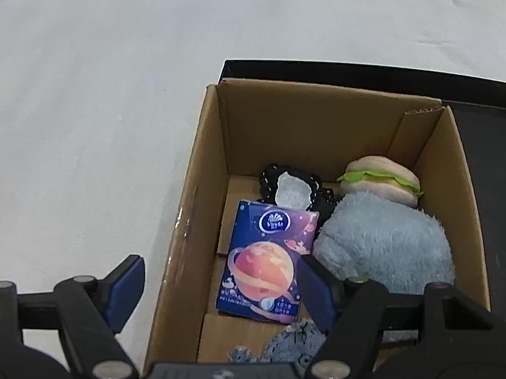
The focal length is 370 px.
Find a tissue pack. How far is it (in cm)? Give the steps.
Pixel: (271, 238)
Edges: (254, 318), (278, 207)
Size in the image = sqrt((278 - 254)^2 + (318 - 207)^2) = 114 px
Real size: about 7.2 cm
Depth = focal length * real size / size in the image = 370 * 7.2 / 114 = 23.4 cm
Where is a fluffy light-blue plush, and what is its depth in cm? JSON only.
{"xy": [374, 238], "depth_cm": 17.6}
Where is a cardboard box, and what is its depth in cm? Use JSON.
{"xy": [316, 130], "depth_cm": 24.7}
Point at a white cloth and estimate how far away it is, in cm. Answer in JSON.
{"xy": [15, 136], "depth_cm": 38.9}
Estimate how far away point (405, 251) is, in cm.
16.8
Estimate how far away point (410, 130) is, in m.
0.229
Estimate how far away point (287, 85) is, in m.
0.225
